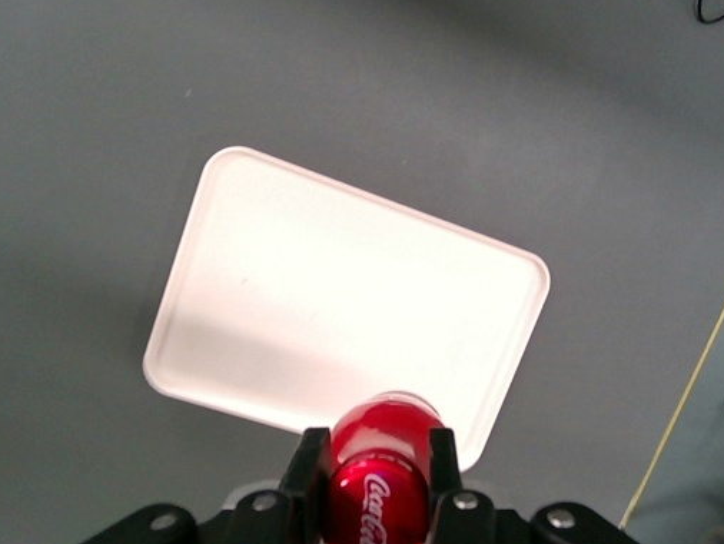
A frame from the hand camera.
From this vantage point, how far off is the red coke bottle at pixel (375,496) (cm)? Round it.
Depth: 13 cm.
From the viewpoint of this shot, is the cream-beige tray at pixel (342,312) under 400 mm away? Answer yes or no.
no
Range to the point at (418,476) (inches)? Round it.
The camera is 5 in from the point at (418,476).
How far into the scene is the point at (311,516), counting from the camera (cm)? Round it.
It's roughly 13 cm from the lens.
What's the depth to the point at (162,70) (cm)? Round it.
Roughly 53 cm.
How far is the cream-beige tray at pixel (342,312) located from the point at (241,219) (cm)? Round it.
Somewhere around 14 cm.
